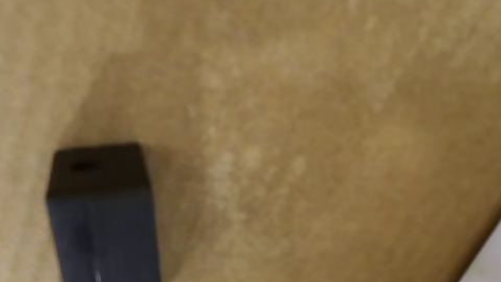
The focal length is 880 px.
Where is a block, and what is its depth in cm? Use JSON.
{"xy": [108, 241], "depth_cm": 13.2}
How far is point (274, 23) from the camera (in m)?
0.140
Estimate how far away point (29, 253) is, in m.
0.154
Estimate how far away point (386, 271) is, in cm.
16.2
